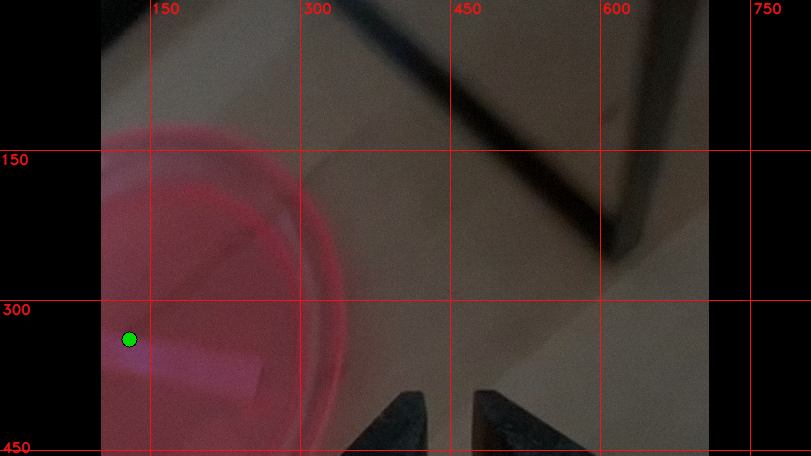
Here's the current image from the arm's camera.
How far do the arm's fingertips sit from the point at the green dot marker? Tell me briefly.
I'd put it at 146 millimeters.
